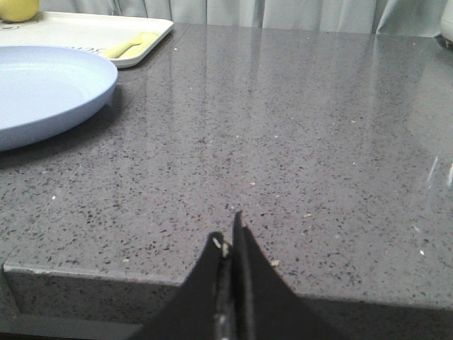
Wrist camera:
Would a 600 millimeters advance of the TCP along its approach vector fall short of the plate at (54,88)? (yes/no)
no
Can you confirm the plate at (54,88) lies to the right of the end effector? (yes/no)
no
